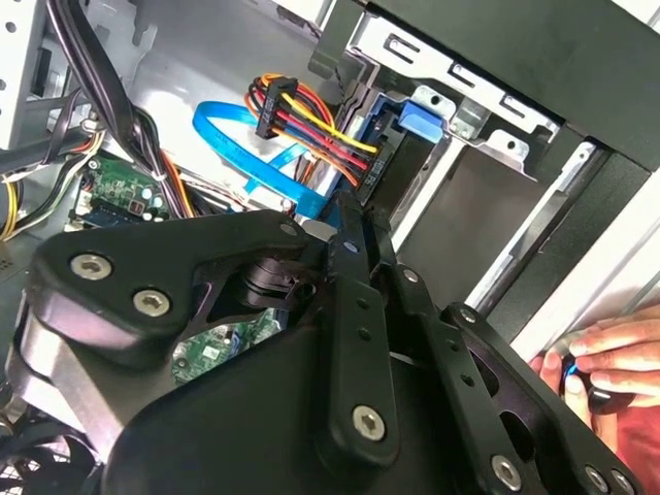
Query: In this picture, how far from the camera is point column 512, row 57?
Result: Close to 13.5cm.
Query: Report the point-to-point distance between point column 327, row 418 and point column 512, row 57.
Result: It comes to 13.0cm.
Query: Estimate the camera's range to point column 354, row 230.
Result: The depth is 13.1cm.
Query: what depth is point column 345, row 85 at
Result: Point column 345, row 85 sits about 29.3cm away.
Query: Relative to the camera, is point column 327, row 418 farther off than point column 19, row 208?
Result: Nope.
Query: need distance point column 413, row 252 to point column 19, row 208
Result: Around 29.8cm.
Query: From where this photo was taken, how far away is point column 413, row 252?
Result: Point column 413, row 252 sits about 32.2cm away.
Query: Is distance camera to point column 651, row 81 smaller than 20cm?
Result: Yep.
